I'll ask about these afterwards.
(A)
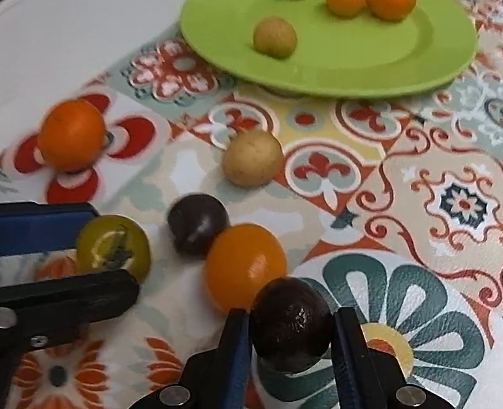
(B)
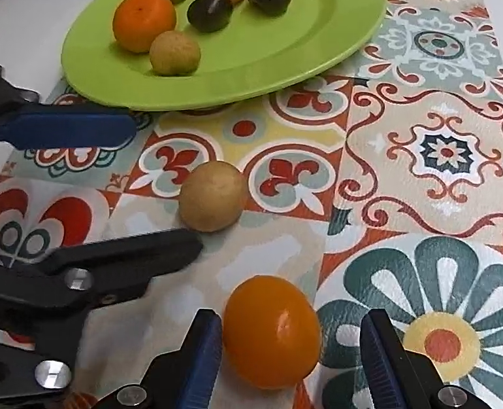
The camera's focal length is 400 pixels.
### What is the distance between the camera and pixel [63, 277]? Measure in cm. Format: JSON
{"estimate_cm": 9.7}

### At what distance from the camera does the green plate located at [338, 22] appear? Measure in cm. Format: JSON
{"estimate_cm": 21.6}

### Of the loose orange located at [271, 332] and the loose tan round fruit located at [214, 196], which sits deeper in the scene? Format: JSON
{"estimate": "loose tan round fruit"}

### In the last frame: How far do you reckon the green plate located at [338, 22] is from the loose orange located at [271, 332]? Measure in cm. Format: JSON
{"estimate_cm": 18.1}

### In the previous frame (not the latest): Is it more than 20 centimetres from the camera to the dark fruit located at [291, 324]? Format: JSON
{"estimate": false}

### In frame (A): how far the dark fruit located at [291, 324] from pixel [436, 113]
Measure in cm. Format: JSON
{"estimate_cm": 17.7}

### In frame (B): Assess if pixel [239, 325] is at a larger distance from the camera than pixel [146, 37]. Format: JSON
{"estimate": false}

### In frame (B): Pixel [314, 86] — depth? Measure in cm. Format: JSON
{"estimate_cm": 20.9}

